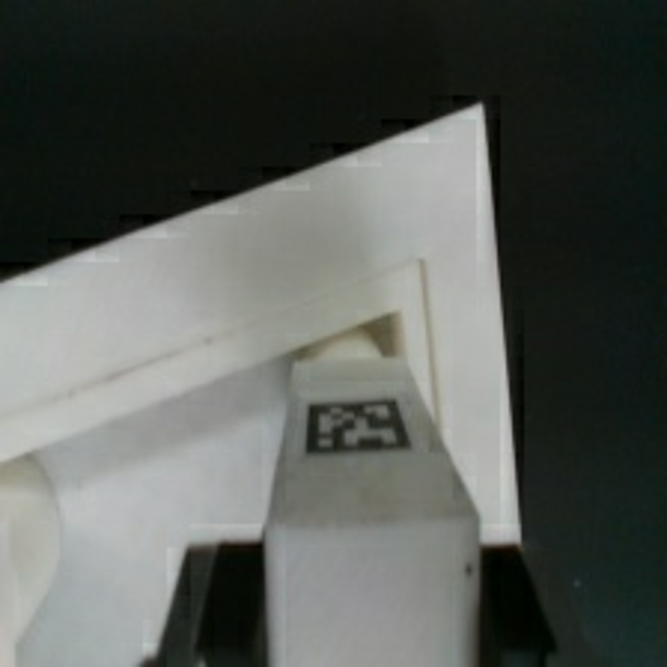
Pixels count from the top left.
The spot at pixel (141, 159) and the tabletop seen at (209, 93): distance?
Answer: 2.6 centimeters
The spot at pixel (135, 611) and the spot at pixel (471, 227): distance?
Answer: 14.0 centimeters
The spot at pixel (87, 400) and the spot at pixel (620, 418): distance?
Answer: 18.4 centimeters
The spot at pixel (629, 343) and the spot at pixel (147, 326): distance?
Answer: 16.8 centimeters
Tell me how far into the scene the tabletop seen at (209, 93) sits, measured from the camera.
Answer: 15.7 centimeters
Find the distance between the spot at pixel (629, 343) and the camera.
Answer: 17.6 centimeters
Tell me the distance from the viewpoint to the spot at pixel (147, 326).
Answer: 13.5 centimeters
